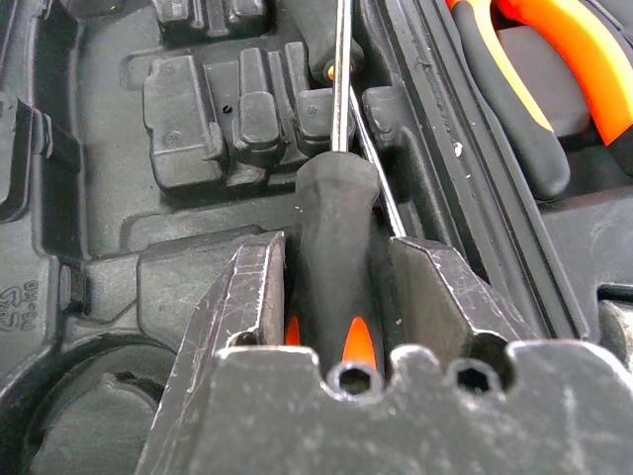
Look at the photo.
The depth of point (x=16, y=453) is 10 centimetres.
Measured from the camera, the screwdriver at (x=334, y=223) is 9 centimetres away.
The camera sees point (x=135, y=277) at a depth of 12 centimetres.
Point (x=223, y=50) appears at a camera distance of 16 centimetres.
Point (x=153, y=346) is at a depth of 11 centimetres.
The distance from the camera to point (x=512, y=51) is 14 centimetres.
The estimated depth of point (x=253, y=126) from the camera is 12 centimetres.
